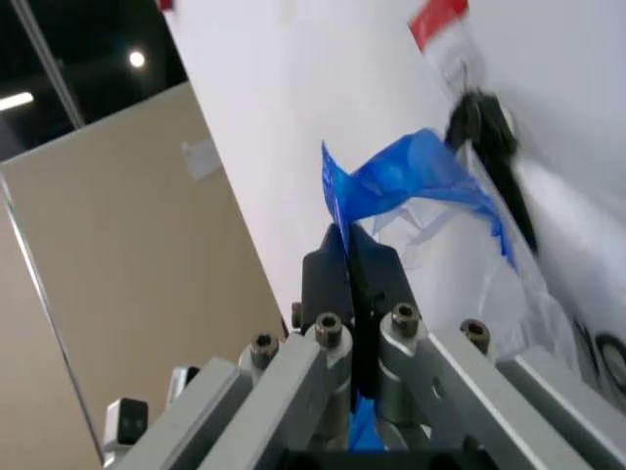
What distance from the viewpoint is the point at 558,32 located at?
225 mm

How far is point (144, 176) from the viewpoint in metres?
2.12

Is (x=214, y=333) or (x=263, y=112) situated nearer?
(x=263, y=112)

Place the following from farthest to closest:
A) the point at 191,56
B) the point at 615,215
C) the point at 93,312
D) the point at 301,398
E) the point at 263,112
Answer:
the point at 93,312, the point at 191,56, the point at 263,112, the point at 615,215, the point at 301,398

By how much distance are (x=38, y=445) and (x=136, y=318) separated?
2.448 feet

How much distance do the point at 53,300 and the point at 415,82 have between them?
2.34 m

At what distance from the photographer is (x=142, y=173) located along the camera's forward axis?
211.6 centimetres

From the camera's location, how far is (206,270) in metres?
2.18

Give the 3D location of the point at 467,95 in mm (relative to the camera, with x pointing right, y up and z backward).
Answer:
(137, 94, -274)

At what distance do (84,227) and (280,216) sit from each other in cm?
184.1

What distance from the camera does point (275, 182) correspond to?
0.71m

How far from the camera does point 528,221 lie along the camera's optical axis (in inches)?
9.87

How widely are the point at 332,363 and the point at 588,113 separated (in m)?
0.26

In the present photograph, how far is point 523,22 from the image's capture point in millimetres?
240

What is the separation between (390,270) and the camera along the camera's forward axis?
111 mm

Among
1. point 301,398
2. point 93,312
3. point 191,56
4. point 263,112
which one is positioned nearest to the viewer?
point 301,398

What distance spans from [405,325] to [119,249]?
2.32 metres

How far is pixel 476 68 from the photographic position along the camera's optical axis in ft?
0.91

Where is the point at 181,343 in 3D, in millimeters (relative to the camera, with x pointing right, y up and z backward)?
(-848, -515, -2091)

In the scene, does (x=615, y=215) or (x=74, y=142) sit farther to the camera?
(x=74, y=142)

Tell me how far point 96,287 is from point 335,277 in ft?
7.62

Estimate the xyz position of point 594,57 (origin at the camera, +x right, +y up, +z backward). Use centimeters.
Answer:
(19.4, 9.3, -21.4)
